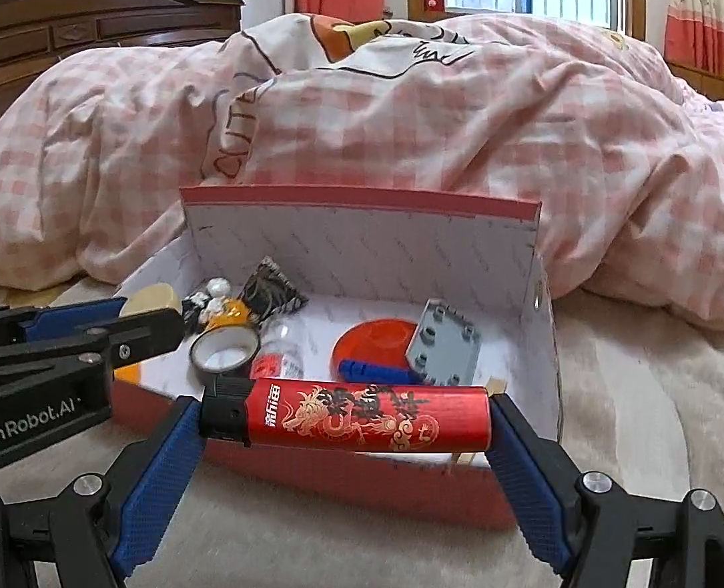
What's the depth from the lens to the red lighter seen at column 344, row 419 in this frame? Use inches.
Its depth is about 4.1 in.
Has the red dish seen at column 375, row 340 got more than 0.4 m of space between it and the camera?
No
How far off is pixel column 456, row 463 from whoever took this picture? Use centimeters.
It's roughly 14.1 cm from the lens.
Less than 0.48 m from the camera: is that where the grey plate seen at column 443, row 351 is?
Yes
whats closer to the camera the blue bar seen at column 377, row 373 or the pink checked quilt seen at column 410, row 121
The blue bar is closest.
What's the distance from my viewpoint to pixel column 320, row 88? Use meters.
Estimated at 0.282 m.
